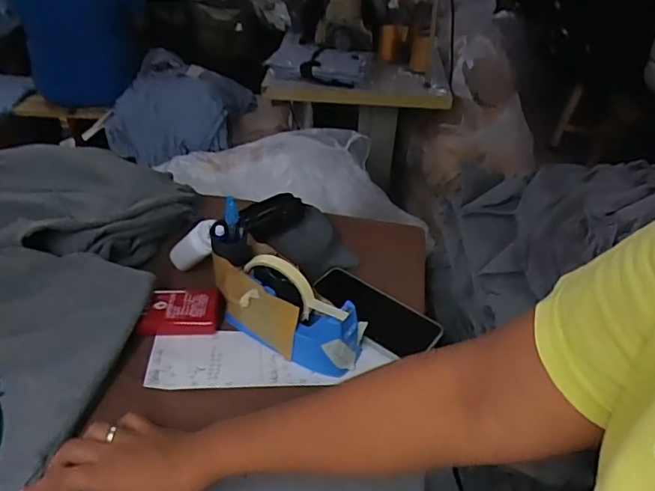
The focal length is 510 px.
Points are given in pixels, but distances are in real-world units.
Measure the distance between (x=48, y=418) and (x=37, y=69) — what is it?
5.548 ft

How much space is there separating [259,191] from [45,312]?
0.430 meters

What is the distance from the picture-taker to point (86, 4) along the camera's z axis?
154.9 centimetres

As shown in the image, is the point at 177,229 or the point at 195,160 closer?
the point at 177,229

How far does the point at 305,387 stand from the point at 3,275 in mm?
353

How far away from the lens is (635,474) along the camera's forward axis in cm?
19.9

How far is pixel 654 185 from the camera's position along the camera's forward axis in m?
0.740

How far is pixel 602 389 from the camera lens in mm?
260

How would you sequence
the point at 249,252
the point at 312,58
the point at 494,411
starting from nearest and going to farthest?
the point at 494,411 → the point at 249,252 → the point at 312,58

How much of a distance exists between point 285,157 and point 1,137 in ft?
4.672

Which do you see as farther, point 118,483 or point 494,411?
point 118,483

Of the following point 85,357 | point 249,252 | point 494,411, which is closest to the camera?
point 494,411

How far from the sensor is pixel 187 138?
1.847 metres

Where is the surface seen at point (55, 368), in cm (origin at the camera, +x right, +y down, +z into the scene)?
(-27.1, 12.3, 51.3)

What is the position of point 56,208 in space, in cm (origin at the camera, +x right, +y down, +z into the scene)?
(-35.7, -4.9, 67.8)

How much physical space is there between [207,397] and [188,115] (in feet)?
4.751

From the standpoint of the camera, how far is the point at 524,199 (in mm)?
726

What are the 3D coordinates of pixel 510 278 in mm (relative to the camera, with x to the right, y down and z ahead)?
(238, 43, 668)

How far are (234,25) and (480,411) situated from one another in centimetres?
191.6

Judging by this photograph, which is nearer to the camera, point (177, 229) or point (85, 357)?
point (85, 357)

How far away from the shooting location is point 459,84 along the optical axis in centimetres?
163.3

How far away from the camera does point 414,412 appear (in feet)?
1.141

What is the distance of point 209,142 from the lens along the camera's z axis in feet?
6.035
